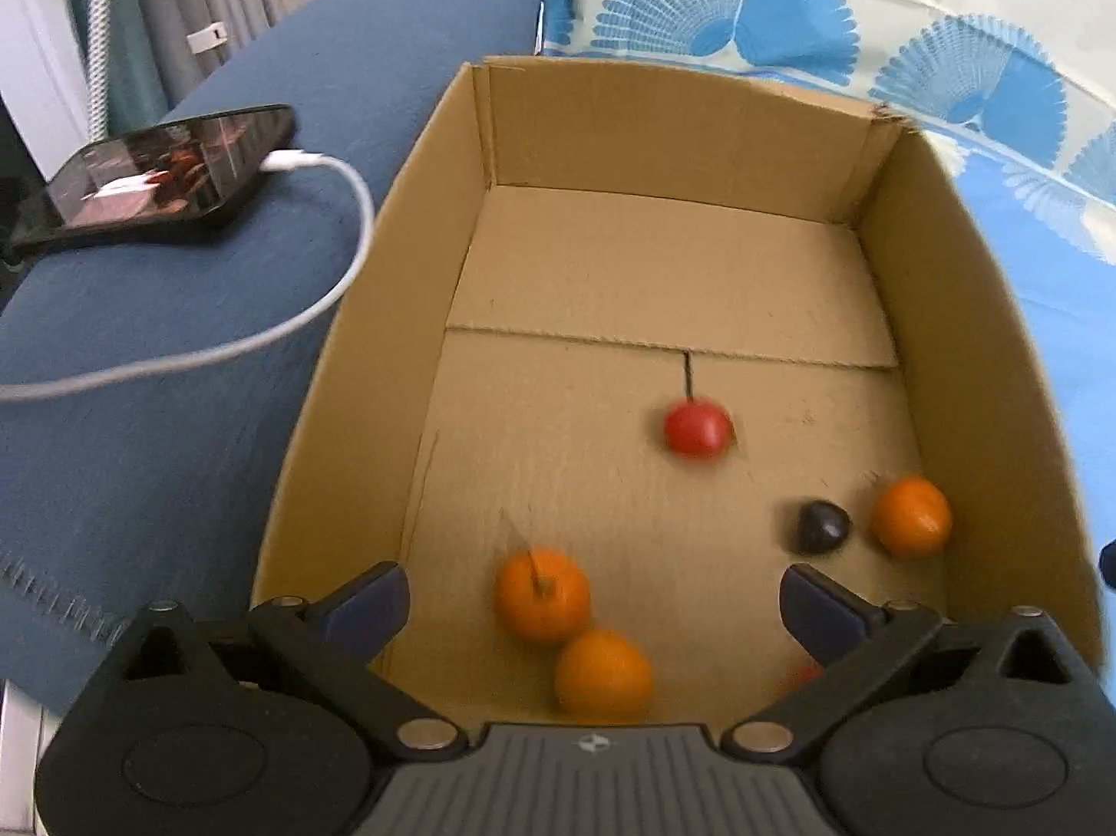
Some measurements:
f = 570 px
Q1. In a nearest-first ordering of the phone and the red tomato at (696, 432) by distance from the camera, would placing the red tomato at (696, 432) second be correct or wrong?
A1. correct

Q2. Treating the picture as a map oriented with north at the top, which is further south: the dark plum or the phone?
A2. the dark plum

Q3. From the viewpoint of someone facing the lens, which side is the phone on when compared to the red tomato at (696, 432), right or left?
A3. right

Q4. Which way, right or left in the camera view, would the phone need to slide to close the horizontal gap with the dark plum?
A4. right

Q5. Suppose the dark plum gets flicked horizontally so it crosses the whole picture before leaving. Does it go right or left?
A5. left

Q6. If you slide a sheet of paper up over the printed photo from its bottom edge, which of the red tomato at (696, 432) or the phone gets hidden first?
A6. the red tomato

